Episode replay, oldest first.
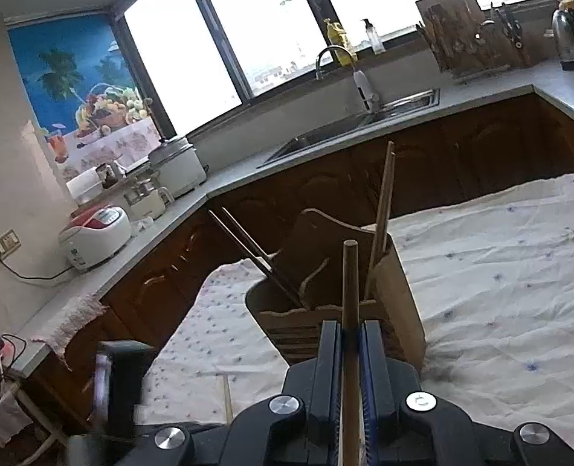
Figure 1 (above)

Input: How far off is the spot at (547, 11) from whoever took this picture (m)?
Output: 1.083
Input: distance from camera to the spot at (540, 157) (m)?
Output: 1.005
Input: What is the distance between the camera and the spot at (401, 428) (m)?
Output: 0.069
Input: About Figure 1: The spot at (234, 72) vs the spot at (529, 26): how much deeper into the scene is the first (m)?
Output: 0.738
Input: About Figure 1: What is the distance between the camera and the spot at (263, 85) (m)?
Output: 1.886
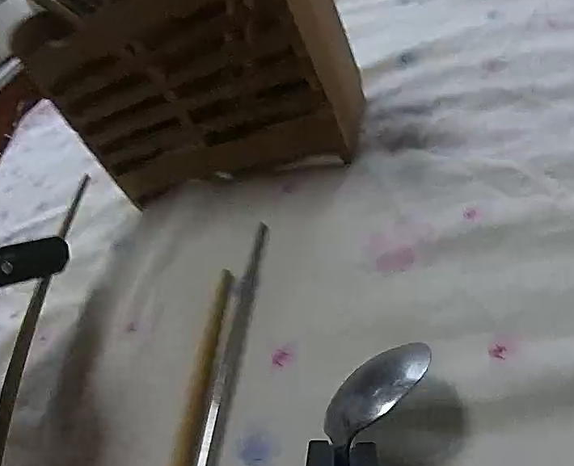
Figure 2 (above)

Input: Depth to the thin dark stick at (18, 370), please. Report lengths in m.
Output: 0.226
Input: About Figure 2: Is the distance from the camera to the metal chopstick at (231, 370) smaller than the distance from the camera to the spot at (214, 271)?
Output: Yes
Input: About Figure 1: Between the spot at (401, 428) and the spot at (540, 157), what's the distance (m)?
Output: 1.269
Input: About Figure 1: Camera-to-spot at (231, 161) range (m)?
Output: 2.121
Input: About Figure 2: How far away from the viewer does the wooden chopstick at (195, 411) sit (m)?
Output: 0.159
